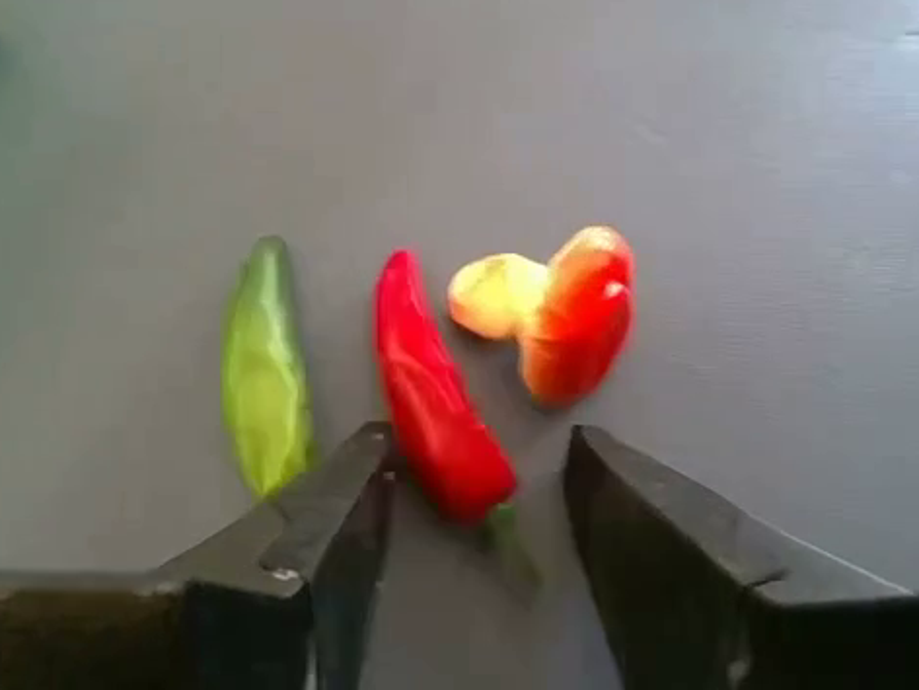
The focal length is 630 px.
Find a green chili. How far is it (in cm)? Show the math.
Location: (265, 369)
Edges: (220, 372), (305, 364)
Size in the image = sqrt((305 - 220)^2 + (372 - 364)^2) = 85 px
Actual size: about 1.4 cm
Distance from the camera = focal length * actual size / size in the image = 630 * 1.4 / 85 = 10.4 cm
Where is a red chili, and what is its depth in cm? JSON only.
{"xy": [437, 406], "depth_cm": 10.2}
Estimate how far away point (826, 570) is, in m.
0.06
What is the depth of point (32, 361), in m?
0.11
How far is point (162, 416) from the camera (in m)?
0.11
